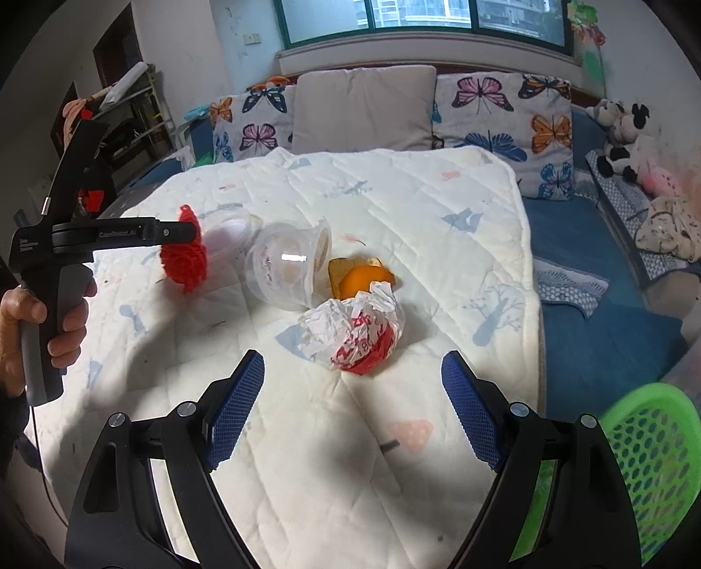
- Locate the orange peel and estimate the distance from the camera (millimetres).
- (362,276), 195 mm
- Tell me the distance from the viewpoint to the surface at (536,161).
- Approximately 724 mm.
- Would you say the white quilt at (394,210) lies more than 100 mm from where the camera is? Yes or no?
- yes
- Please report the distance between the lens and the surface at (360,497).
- Close to 116 mm.
